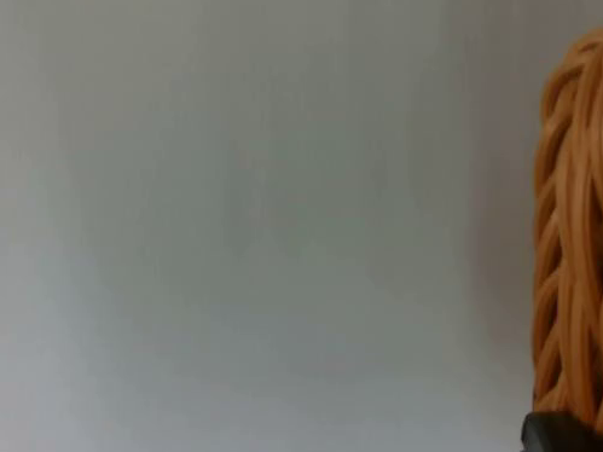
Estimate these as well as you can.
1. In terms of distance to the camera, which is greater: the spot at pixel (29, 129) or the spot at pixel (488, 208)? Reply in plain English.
I'd go with the spot at pixel (488, 208).
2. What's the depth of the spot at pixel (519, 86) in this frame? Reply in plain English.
Roughly 0.247 m from the viewpoint.
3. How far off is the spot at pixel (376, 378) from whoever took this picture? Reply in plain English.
Close to 0.249 m.
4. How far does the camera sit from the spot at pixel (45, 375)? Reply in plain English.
Close to 0.215 m.
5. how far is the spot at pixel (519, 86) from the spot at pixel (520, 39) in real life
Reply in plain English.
Roughly 0.015 m.
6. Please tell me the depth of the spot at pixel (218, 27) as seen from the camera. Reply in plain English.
Roughly 0.215 m.
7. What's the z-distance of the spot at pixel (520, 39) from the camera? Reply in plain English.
The depth is 0.245 m.
